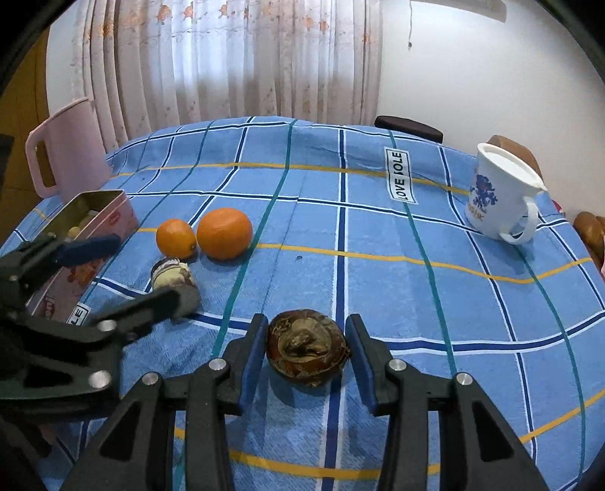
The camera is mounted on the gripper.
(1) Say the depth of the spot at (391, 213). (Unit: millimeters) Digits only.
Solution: 239
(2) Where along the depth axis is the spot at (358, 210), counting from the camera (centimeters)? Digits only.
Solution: 23.9
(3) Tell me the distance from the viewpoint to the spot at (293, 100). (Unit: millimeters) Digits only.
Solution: 1269
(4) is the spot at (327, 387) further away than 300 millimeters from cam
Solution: Nope
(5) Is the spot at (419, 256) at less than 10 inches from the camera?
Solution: Yep
